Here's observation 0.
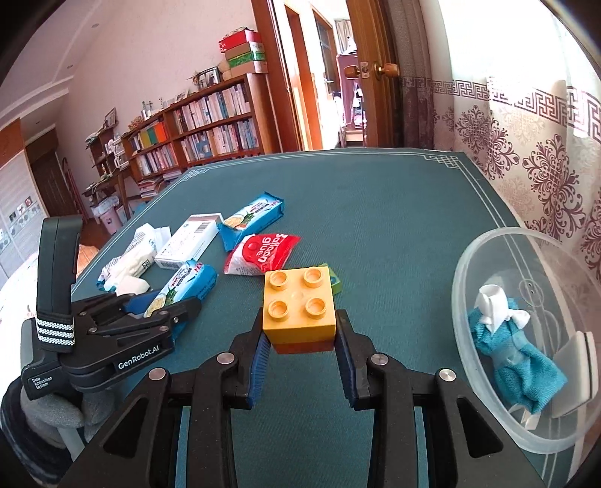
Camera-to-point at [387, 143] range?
about 76.6 cm
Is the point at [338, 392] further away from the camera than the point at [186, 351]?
nope
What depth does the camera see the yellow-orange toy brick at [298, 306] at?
about 10.1 cm
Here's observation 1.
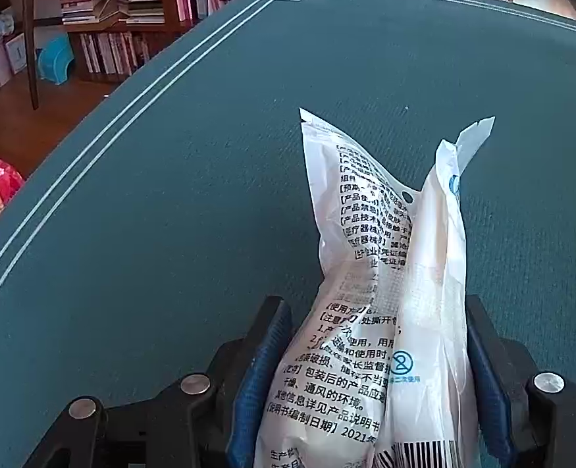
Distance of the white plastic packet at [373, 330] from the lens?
about 8.9 cm
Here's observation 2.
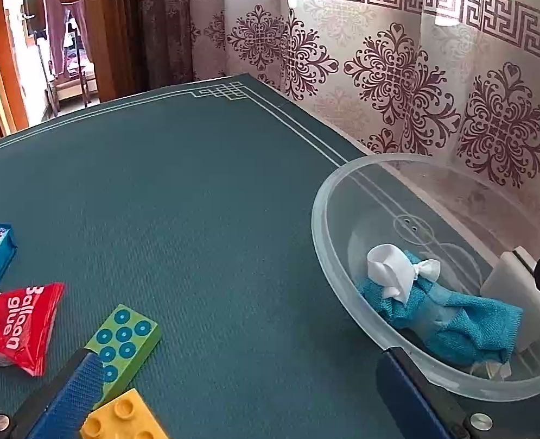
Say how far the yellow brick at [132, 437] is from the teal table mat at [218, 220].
about 17.6 cm
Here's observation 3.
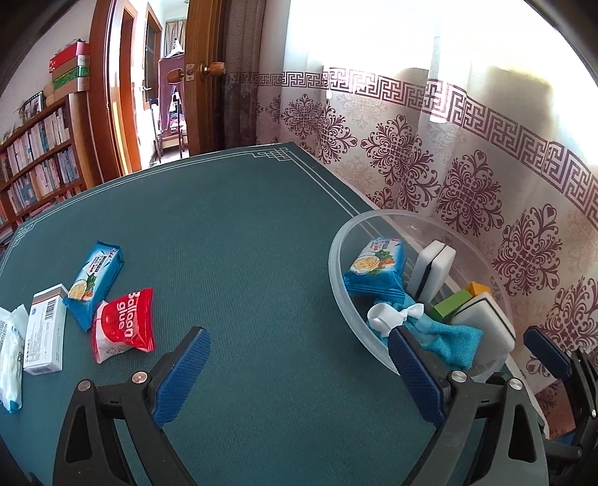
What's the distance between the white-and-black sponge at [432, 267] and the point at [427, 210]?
about 13.3 cm
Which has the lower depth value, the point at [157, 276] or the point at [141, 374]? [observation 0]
the point at [141, 374]
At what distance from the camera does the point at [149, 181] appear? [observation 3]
about 34.3 cm
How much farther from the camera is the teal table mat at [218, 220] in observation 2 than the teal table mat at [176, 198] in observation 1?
5.9 cm
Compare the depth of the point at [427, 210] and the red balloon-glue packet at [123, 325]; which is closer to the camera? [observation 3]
the red balloon-glue packet at [123, 325]
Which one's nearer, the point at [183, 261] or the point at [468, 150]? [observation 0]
the point at [183, 261]
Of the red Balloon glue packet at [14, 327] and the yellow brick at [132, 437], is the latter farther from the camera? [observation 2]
nope
